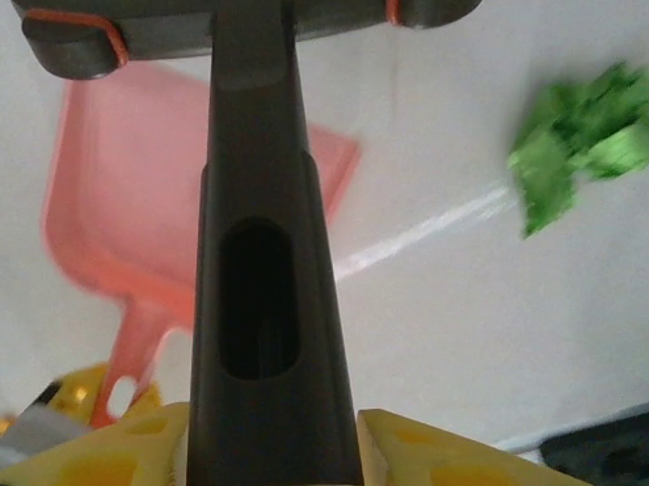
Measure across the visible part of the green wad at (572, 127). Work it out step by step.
True span ≈ 4.9 cm
Edge pixels: (545, 82), (604, 180)
Span in pixels = √((604 − 545)² + (180 − 82)²) = 114 px
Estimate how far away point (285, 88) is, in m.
0.097
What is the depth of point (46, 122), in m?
0.271
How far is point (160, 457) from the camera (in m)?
0.074
